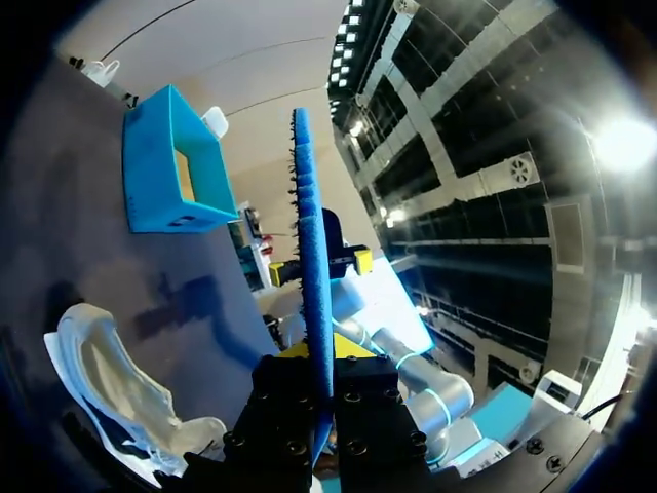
In terms of distance to the camera, between point (x=442, y=143) and point (x=274, y=78) the larger belongs to point (x=442, y=143).
In camera coordinates, point (x=342, y=76) has a depth of 4.48 m.
Checking point (x=258, y=202) against point (x=230, y=281), the farther from the camera turns out to be point (x=258, y=202).
Judging by eye, point (x=429, y=196) is 4.54 m from the camera.
Point (x=474, y=95) has a depth from the camera of 2.32 m.
In the real scene, point (x=274, y=78) and point (x=429, y=196) are separated by 4.17 m, point to point.
